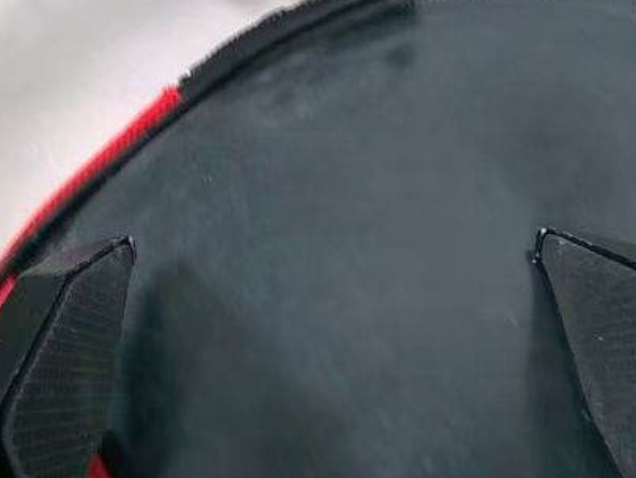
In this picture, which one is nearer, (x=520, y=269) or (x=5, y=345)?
(x=5, y=345)

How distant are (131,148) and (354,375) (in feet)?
0.21

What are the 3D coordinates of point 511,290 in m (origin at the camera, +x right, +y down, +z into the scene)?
(0.033, 0.009, 0.111)

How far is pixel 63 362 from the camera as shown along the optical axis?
2.81 inches

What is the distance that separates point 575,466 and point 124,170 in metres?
0.09

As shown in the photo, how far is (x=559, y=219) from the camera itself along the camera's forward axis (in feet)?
0.38

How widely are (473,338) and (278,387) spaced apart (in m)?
0.03

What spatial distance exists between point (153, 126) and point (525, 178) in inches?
2.97

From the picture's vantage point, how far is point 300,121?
5.11 inches

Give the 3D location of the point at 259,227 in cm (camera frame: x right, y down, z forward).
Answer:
(-1.1, -0.2, 11.7)

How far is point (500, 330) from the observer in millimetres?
107

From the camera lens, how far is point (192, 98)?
5.10 inches

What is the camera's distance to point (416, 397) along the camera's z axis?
10.2 centimetres

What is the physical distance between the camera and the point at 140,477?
0.09 meters

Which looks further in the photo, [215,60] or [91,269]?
[215,60]

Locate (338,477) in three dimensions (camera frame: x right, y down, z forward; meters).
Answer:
(0.003, 0.036, 0.096)

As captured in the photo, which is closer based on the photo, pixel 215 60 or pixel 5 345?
pixel 5 345

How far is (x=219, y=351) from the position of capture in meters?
0.10

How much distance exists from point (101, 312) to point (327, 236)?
0.150 ft

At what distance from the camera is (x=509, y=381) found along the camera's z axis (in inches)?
4.06

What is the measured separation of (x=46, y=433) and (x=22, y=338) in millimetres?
11
